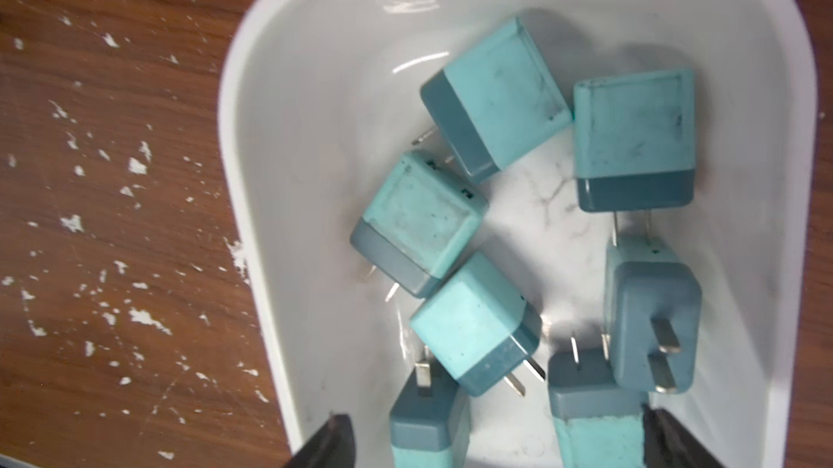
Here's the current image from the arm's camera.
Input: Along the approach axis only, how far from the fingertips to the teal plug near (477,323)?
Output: about 6.6 cm
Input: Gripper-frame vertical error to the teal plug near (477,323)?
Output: down 2.4 cm
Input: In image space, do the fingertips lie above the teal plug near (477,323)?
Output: no
